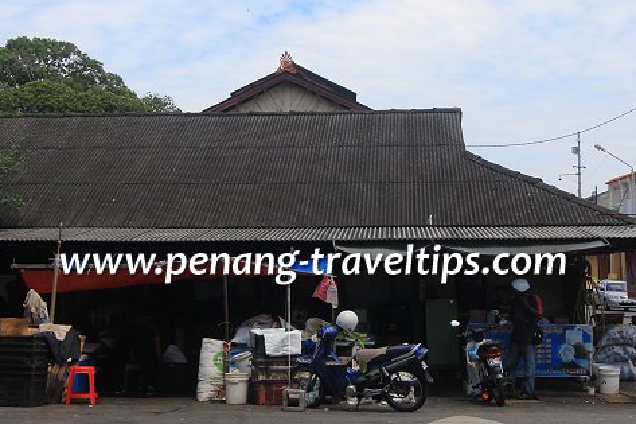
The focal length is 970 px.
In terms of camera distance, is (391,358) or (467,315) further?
(467,315)

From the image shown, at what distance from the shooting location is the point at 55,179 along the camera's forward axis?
19.4 meters

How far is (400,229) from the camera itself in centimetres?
1685

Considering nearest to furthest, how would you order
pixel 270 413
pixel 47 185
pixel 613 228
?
pixel 270 413
pixel 613 228
pixel 47 185

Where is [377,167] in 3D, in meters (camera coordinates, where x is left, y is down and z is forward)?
(-1.18, -0.89, 19.37)

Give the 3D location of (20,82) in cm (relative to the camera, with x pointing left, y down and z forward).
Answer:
(1537, -668, 5038)

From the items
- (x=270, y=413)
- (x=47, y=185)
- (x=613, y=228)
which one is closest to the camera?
(x=270, y=413)

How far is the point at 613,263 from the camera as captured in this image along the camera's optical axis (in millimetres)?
60284

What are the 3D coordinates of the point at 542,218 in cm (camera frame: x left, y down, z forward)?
(-391, 12, 1695)

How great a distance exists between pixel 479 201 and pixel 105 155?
315 inches

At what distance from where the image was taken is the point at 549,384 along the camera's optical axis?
1652 centimetres

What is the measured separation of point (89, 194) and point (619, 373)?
1017 centimetres

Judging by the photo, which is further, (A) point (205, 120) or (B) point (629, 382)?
(A) point (205, 120)

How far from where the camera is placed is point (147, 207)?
18211 mm

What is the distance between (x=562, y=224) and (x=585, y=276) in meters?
1.64

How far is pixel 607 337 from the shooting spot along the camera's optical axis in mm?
17115

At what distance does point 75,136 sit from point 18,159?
263 centimetres

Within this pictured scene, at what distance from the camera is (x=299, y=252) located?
1579 cm

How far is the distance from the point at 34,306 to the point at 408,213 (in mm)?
6599

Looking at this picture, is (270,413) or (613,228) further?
(613,228)

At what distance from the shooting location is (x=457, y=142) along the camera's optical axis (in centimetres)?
2012

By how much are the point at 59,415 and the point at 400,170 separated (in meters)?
8.55

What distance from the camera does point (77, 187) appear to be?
749 inches
